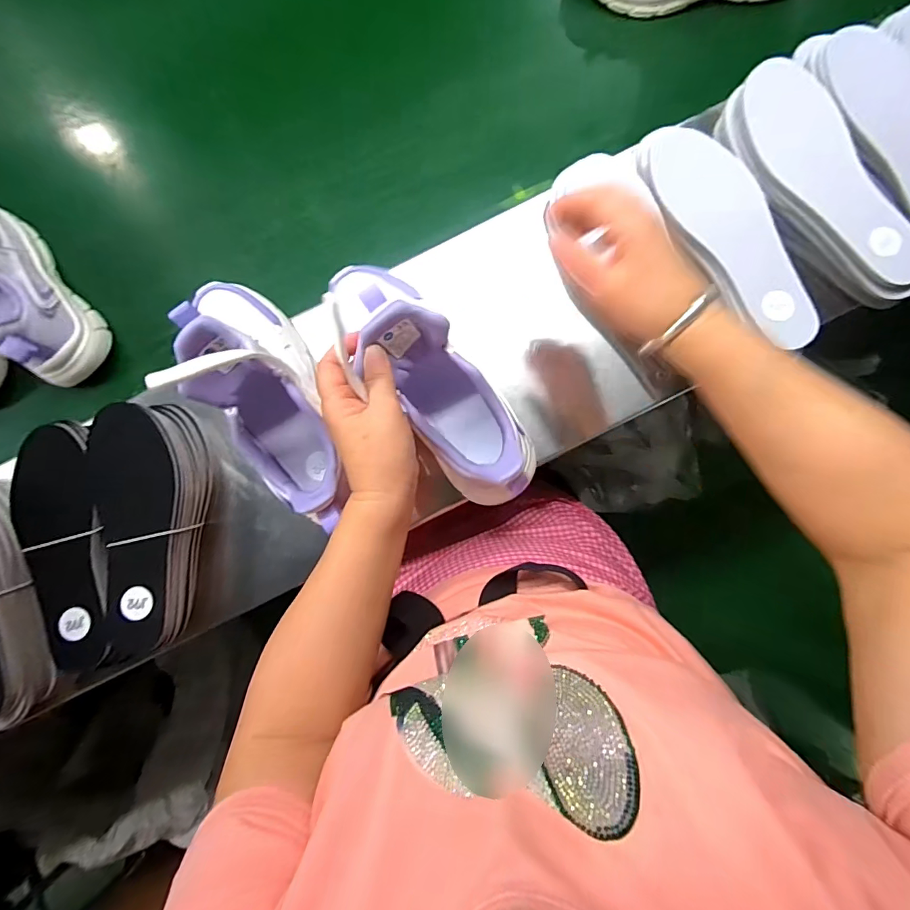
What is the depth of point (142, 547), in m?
0.385
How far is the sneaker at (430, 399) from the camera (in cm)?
36.9
